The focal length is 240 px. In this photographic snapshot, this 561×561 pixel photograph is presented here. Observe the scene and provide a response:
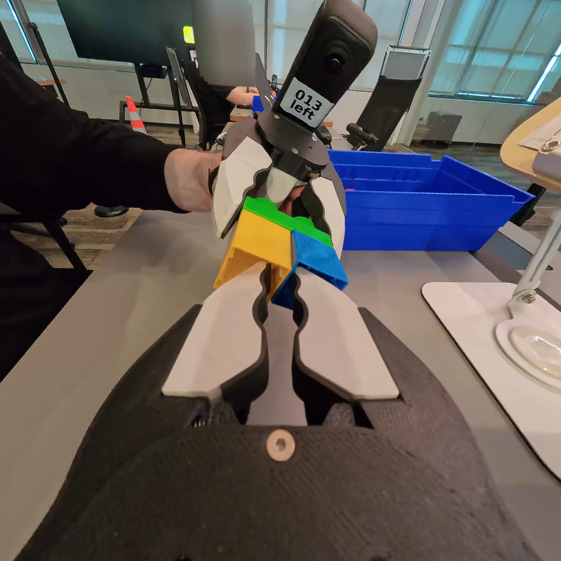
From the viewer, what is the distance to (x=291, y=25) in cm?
373.0

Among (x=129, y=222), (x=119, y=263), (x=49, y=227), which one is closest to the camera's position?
(x=119, y=263)

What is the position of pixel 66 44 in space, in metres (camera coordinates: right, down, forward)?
(-3.228, -3.558, 3.545)

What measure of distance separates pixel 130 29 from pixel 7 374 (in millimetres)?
4138

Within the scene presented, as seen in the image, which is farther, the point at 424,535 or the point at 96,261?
the point at 96,261

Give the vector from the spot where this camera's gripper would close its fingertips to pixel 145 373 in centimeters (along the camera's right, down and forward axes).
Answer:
(-4.0, 3.5, -7.6)

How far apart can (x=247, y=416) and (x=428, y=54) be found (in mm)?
2135

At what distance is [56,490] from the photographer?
0.495 ft

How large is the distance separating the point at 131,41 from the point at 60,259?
9.851 feet

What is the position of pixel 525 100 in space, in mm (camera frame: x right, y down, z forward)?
(4462, -3270, 4286)

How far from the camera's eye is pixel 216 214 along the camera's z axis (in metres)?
0.14

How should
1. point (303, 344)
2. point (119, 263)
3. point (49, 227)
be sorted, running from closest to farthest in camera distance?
point (303, 344)
point (119, 263)
point (49, 227)

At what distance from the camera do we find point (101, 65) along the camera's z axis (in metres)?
3.66

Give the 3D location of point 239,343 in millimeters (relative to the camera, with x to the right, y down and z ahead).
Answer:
(-14, 21, 79)

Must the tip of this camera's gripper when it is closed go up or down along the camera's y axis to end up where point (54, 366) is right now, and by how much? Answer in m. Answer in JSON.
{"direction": "down", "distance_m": 0.084}

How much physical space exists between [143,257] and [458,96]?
6077mm

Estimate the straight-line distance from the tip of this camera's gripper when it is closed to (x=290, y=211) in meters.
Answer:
0.11

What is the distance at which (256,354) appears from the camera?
75 millimetres

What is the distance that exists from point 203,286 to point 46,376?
0.528 ft

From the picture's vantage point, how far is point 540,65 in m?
4.01

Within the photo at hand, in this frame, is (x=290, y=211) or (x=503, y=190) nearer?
(x=290, y=211)

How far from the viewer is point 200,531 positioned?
0.04 m

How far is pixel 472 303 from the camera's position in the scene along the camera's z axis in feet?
1.00

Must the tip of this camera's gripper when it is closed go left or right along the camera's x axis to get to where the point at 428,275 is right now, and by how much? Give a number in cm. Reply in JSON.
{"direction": "right", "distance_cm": 21.7}

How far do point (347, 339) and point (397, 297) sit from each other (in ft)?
0.86

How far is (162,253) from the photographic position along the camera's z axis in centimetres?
34.4
